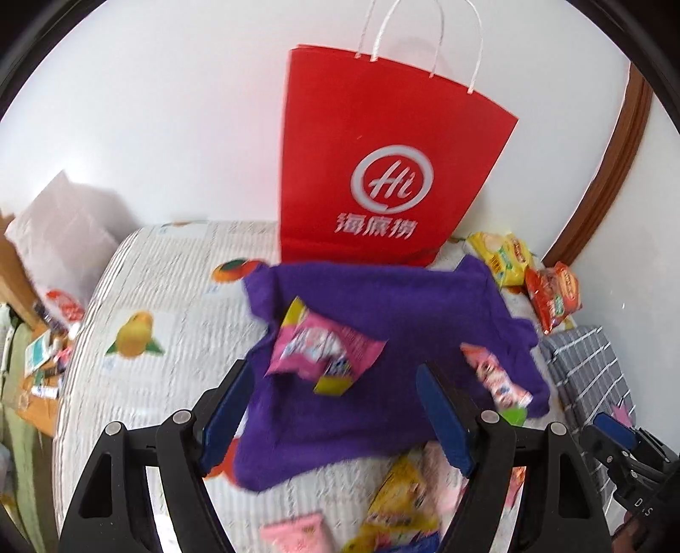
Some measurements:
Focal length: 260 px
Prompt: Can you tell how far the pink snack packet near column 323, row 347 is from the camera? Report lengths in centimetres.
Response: Approximately 20.8cm

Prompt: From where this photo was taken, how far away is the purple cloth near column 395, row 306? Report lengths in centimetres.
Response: Approximately 32.8cm

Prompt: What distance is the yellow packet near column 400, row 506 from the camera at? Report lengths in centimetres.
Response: Approximately 14.8cm

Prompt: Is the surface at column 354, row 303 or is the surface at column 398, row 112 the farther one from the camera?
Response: The surface at column 354, row 303

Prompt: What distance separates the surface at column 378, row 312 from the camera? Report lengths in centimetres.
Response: Approximately 31.8cm

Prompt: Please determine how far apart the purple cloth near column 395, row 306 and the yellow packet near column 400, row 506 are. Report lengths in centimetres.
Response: Approximately 23.5cm

